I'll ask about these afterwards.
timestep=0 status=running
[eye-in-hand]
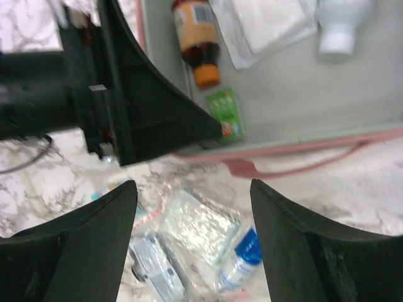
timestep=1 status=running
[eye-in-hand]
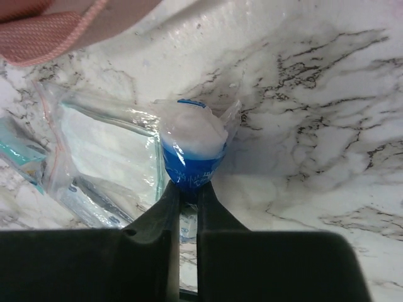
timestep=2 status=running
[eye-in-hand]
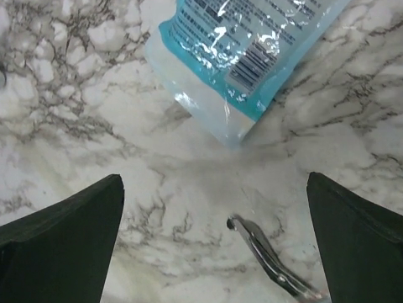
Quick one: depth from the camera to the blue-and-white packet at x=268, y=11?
I'd say 0.175 m.
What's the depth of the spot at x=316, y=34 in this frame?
0.166 m, roughly.
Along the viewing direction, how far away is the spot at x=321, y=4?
Close to 0.163 m.
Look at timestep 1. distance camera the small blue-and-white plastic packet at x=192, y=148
Its depth is about 0.113 m.
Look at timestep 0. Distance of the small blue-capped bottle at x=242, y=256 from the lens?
About 0.270 m.
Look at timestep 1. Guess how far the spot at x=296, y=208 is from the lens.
I'd estimate 0.149 m.
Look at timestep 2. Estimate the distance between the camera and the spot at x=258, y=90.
Close to 0.190 m.
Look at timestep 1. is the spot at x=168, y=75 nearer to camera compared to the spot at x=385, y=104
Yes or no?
no
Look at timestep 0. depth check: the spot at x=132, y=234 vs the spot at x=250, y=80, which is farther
The more distant is the spot at x=132, y=234.
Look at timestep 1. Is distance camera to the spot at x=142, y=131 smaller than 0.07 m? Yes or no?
no
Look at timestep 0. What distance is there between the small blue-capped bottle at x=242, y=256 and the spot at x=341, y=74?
approx 0.217 m
